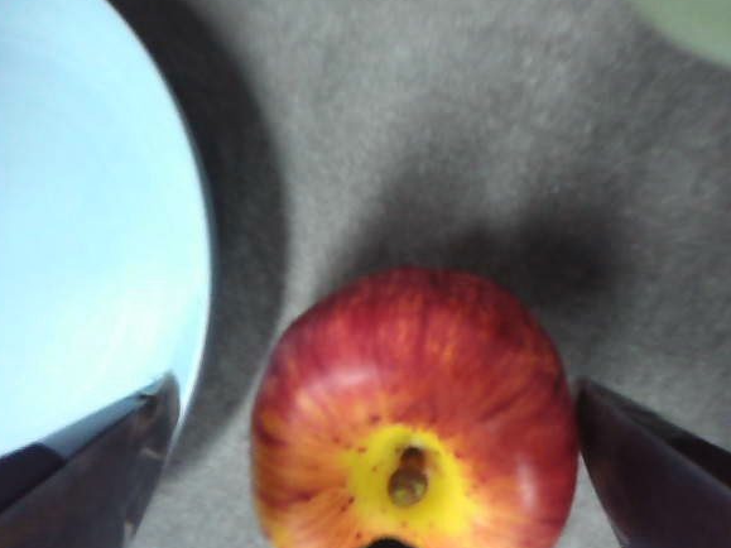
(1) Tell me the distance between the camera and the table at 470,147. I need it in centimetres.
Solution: 16.1 cm.
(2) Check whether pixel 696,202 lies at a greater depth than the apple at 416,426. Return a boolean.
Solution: True
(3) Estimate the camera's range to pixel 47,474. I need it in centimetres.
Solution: 8.7 cm.
